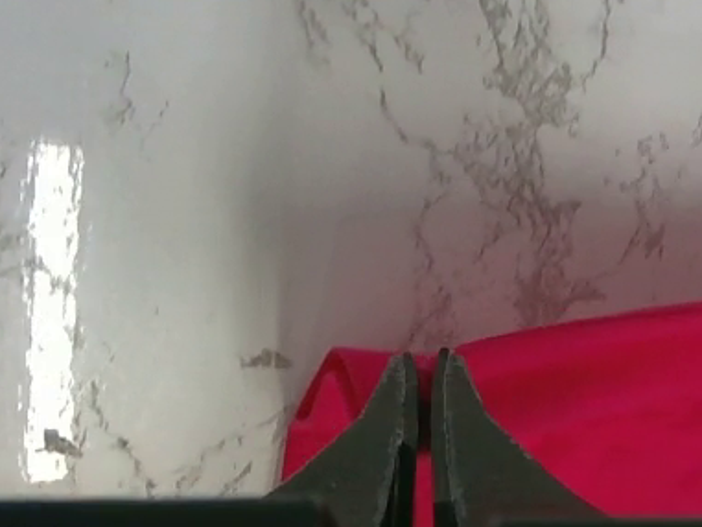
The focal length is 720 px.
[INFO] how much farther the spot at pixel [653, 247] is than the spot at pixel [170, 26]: 1.7 inches.
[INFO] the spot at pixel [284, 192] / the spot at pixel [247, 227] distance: 0.6 inches.
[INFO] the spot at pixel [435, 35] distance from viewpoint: 8.3 inches.
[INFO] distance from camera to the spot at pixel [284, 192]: 8.4 inches.
